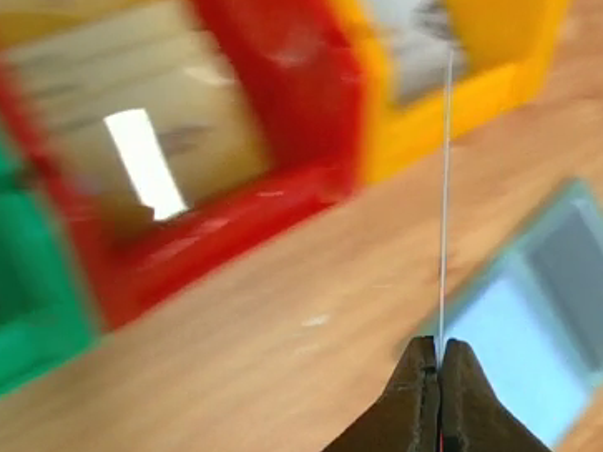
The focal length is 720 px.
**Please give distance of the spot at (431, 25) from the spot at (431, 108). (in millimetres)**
About 71 mm, straight-line.

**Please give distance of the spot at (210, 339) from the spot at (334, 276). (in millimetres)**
About 64 mm, straight-line.

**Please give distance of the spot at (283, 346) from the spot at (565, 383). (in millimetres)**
About 160 mm, straight-line.

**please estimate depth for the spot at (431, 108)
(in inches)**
Roughly 12.6 in from the viewpoint.

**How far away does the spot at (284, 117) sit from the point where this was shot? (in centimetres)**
31.7 cm, roughly.

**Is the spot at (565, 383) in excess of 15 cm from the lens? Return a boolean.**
true

